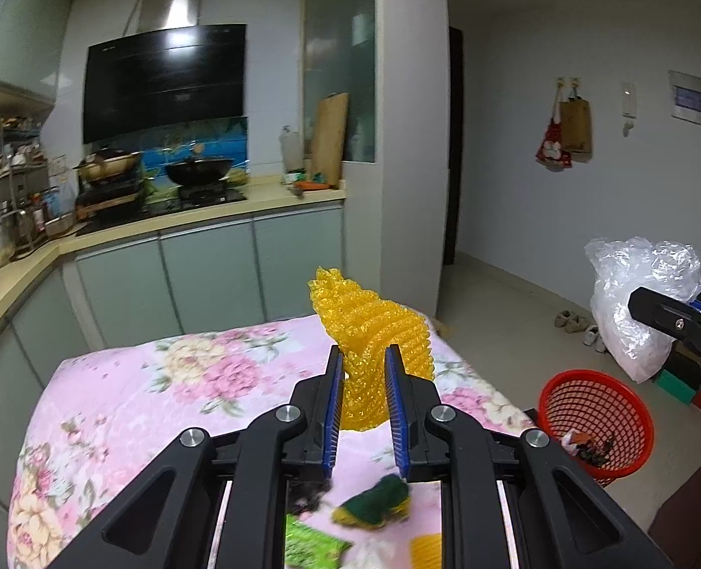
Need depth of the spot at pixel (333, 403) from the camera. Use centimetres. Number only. 8.6
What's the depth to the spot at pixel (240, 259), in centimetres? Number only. 113.7
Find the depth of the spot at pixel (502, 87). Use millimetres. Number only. 1710
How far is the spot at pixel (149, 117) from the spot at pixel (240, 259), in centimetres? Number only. 87.2
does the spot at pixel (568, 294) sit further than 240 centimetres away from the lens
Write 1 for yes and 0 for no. 0
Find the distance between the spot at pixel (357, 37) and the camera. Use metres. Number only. 0.901
